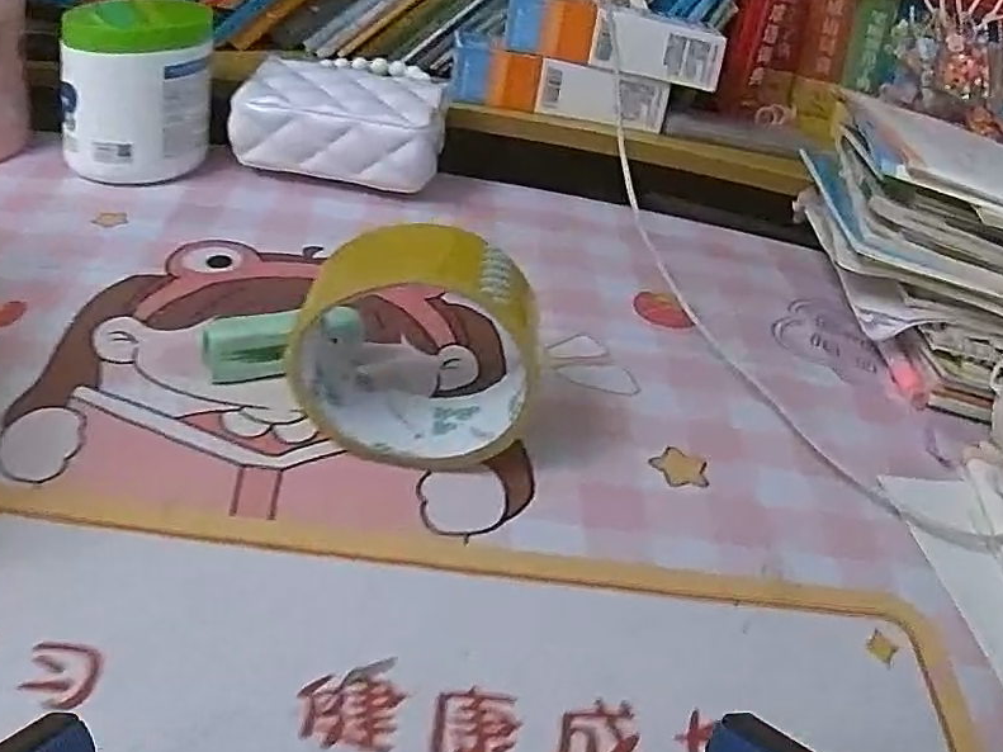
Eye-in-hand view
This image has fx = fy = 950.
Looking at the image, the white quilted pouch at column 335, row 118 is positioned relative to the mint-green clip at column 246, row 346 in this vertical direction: up.
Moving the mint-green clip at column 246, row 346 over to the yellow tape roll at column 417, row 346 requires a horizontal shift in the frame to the right.
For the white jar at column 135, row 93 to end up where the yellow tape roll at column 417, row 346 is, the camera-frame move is 15.5 centimetres right, 15.8 centimetres down and 6.2 centimetres back.
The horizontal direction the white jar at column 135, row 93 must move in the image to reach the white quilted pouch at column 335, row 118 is right.
